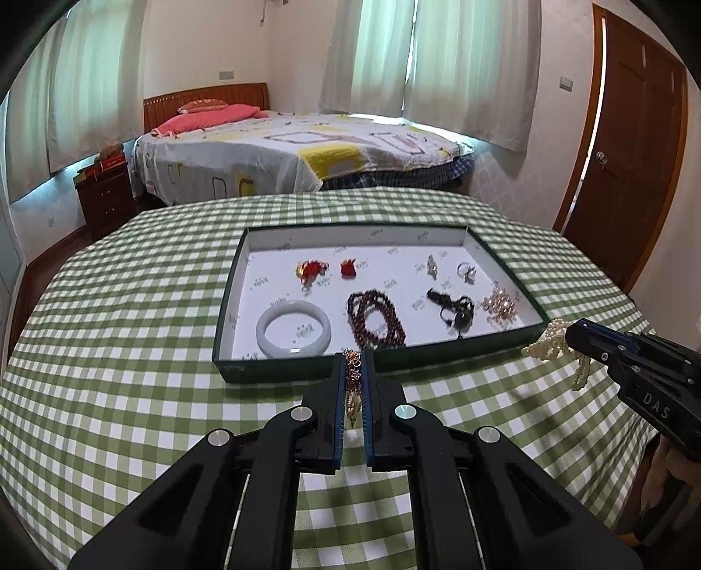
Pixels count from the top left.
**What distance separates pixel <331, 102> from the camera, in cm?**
180.3 centimetres

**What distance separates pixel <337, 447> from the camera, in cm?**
6.9 centimetres

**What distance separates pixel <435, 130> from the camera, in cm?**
152.6 centimetres

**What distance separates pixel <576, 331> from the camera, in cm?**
13.8 centimetres

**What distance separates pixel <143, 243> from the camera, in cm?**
35.0 centimetres

